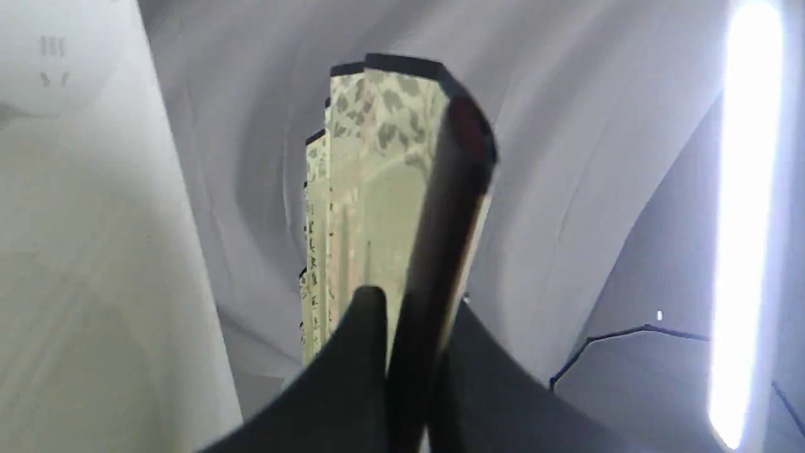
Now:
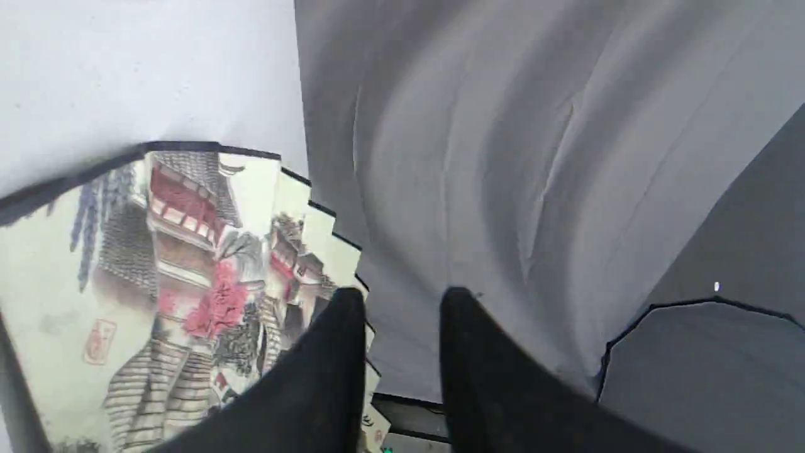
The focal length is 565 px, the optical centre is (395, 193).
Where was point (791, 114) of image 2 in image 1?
[678, 154]
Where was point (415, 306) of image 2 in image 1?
hidden
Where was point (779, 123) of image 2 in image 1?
[668, 162]
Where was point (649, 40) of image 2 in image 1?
[543, 95]
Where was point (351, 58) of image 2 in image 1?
[273, 122]
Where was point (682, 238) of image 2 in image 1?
[600, 272]
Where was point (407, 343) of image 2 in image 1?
hidden
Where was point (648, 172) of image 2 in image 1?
[559, 212]
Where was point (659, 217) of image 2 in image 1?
[576, 254]
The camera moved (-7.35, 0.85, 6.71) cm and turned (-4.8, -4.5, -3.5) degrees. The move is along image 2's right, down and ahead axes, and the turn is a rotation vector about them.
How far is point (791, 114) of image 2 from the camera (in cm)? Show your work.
Same point in image 1: (678, 154)
Lens distortion: small
Without the rotation = (678, 154) rotated by (4.8, 4.5, 3.5) degrees = (742, 123)
Shift in x = 742 - 791 = -49 px
Pixels from centre = 742 - 395 = 347 px
Depth = (focal length * move right - pixels from centre * move ahead) / shift = (565 * (-7.35) - 347 * 6.71) / (-49) = (-4152.75 - 2328.37) / (-49) = -6481.12 / (-49) = 132.3 cm
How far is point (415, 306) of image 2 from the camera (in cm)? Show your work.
Same point in image 1: hidden, so can't triangulate
Depth by eye ~ 194.9 cm
